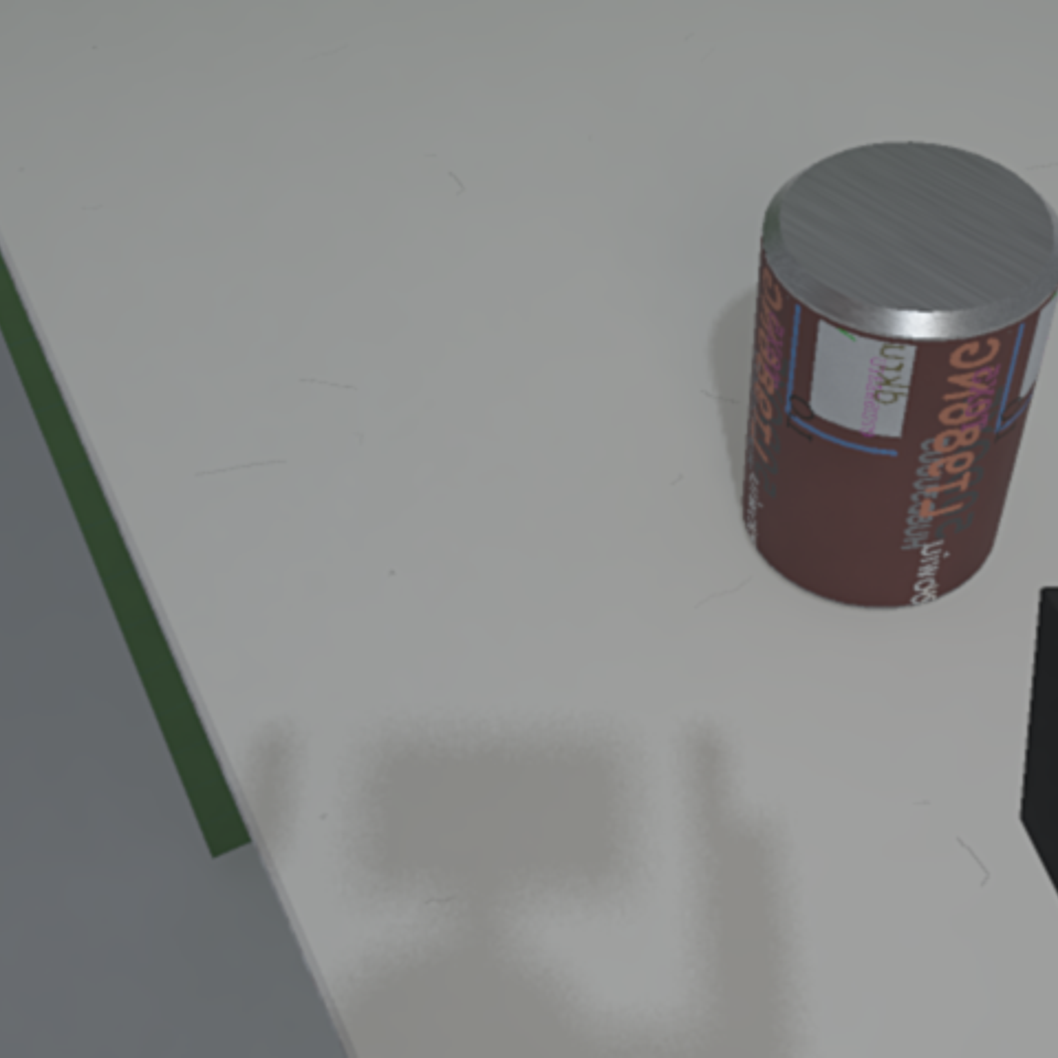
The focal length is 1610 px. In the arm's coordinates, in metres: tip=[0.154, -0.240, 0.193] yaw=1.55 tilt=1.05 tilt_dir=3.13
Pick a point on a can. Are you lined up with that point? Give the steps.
Can: pixel (893, 369)
Spot straight below the gripper: below the image
Error right in the image: about 0.078 m
Error up in the image: about 0.201 m
Image right, in the arm's axes = (cos(yaw), sin(yaw)) = (cos(1.55), sin(1.55)) = (0.021, 1.000)
Image up, in the arm's axes = (-sin(yaw), cos(yaw)) = (-1.000, 0.021)
Move = error right * image right + error up * image up = 0.078 * (0.021, 1.000) + 0.201 * (-1.000, 0.021) = (-0.199, 0.082) m
New position = tip + move = (0.154, -0.240) + (-0.199, 0.082) = (-0.045, -0.158) m
Length of the move = sqrt((-0.199)^2 + 0.082^2) = 0.215 m
Lined up (within 0.02 m)? 0.215 >= 0.02, so no
